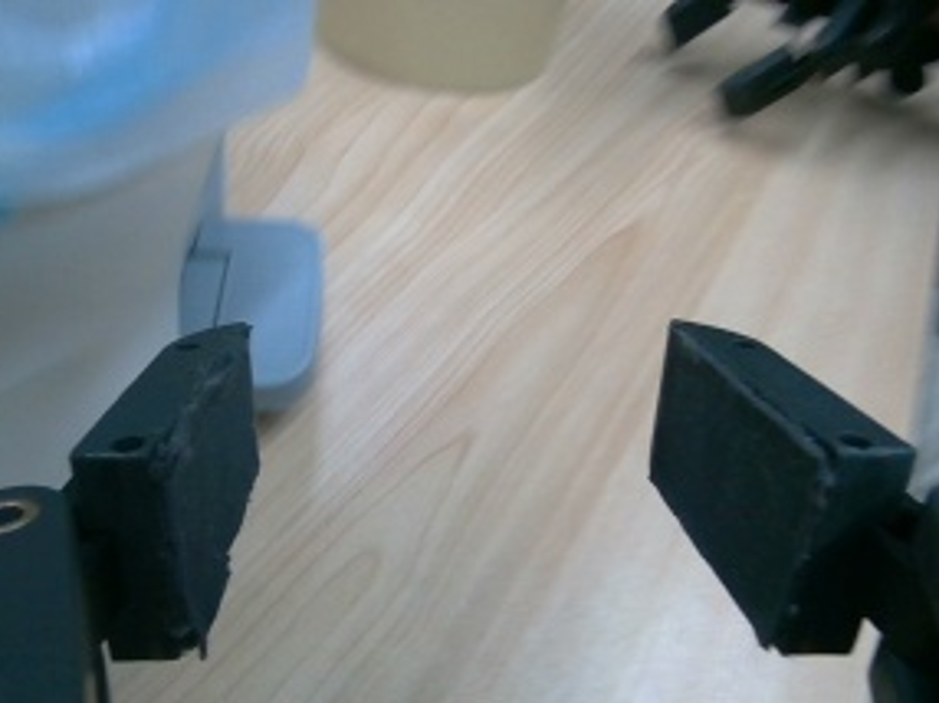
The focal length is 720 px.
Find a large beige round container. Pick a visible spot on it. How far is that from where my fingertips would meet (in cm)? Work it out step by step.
Where the fingertips would meet: pixel (442, 363), depth ≈ 10.8 cm
Large beige round container: pixel (461, 44), depth ≈ 34.1 cm
Ahead = object depth - fingertip depth = 34.1 - 10.8 = 23.3 cm
Right of the fingertips ≈ 1.9 cm
Down from the fingertips ≈ -16.4 cm
Total distance = √(ahead² + right² + down²) = √(23.3² + 1.9² + (-16.4)²) = 28.6 cm
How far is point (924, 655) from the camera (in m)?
0.069
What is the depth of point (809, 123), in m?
0.399
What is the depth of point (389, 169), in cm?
30.9
